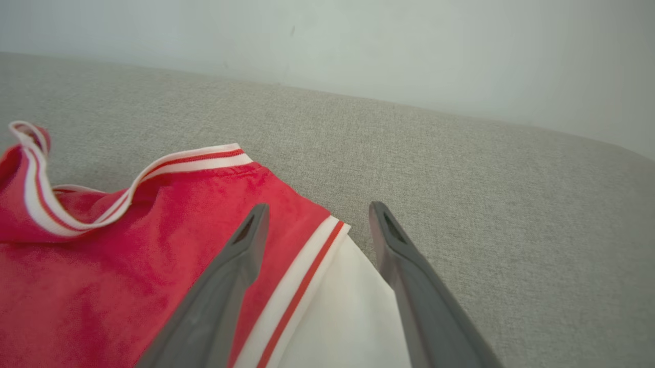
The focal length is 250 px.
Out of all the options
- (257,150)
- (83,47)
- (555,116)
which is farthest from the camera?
(83,47)

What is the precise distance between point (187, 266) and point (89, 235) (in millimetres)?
55

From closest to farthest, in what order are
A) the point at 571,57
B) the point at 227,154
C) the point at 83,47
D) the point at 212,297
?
the point at 212,297
the point at 227,154
the point at 571,57
the point at 83,47

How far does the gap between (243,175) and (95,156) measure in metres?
0.116

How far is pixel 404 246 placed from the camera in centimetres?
8.6

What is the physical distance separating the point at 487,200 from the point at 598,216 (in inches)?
3.47

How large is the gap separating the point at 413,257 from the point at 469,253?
0.090 metres

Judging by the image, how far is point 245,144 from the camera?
0.193 meters

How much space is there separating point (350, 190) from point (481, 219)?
0.089 metres

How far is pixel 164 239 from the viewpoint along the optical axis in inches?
5.32

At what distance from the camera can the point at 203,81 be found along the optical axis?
258mm

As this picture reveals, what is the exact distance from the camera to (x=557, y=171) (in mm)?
202

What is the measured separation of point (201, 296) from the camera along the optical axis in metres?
0.067

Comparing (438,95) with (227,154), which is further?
(438,95)

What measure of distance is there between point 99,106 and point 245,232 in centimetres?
23.6

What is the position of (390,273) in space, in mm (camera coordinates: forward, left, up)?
(85, -21, -24)

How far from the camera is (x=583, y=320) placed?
132 millimetres

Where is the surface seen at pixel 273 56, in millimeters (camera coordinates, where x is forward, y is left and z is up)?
(370, 83, 218)

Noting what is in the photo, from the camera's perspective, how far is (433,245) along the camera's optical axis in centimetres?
15.1

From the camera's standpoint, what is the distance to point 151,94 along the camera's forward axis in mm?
236

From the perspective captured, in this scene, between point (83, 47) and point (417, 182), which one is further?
point (83, 47)

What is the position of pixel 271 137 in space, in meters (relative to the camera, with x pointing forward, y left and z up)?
(0.201, 0.045, 0.053)

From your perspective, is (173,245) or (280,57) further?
(280,57)
